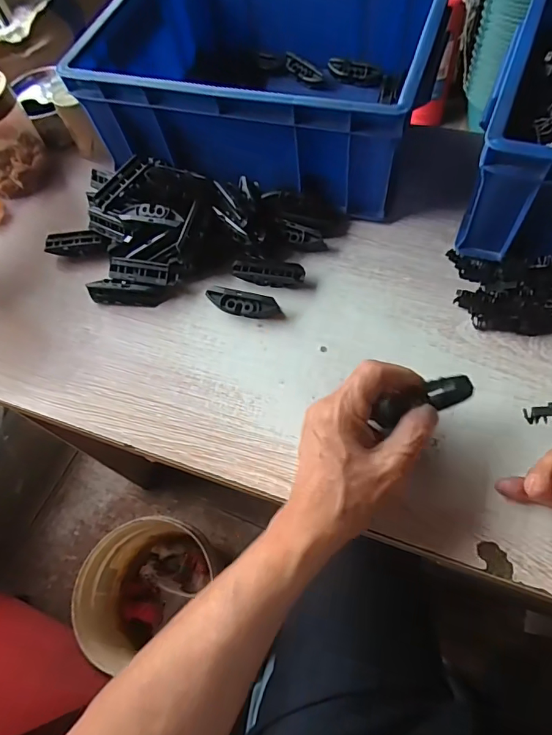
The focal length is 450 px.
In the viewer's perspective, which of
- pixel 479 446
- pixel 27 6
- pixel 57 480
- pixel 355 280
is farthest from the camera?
pixel 57 480

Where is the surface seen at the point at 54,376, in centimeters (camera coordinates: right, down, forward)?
(-21.3, 0.9, 43.3)

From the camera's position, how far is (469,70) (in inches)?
20.18

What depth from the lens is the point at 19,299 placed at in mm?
494

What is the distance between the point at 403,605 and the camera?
434 millimetres

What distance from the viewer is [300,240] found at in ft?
1.484

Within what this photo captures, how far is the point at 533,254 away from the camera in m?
0.400

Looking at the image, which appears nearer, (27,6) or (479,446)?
(479,446)

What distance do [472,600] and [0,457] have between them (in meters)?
1.155

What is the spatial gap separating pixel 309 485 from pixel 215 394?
5.52 inches

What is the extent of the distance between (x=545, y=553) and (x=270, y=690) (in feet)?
1.091

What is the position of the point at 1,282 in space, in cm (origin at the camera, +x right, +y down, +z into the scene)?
(-30.0, -9.3, 49.3)

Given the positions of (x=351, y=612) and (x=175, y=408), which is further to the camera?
(x=351, y=612)

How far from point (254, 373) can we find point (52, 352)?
21.0cm

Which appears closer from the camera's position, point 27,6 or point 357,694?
point 357,694

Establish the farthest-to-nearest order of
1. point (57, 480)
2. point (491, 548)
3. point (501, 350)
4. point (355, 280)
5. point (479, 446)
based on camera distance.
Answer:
point (57, 480) → point (355, 280) → point (501, 350) → point (479, 446) → point (491, 548)

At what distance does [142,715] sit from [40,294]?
15.85 inches

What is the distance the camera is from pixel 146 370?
0.419 m

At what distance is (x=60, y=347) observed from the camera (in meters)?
0.450

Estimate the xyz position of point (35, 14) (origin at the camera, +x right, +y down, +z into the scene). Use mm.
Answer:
(-350, -514, 656)

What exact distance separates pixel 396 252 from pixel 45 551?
1.116 metres

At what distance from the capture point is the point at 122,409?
0.403 meters

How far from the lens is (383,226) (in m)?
0.468
